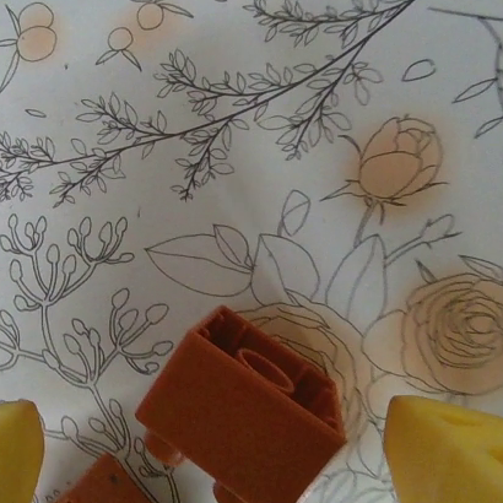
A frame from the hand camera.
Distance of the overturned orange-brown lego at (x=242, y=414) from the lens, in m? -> around 0.08 m
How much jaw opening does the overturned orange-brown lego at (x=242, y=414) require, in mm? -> around 31 mm
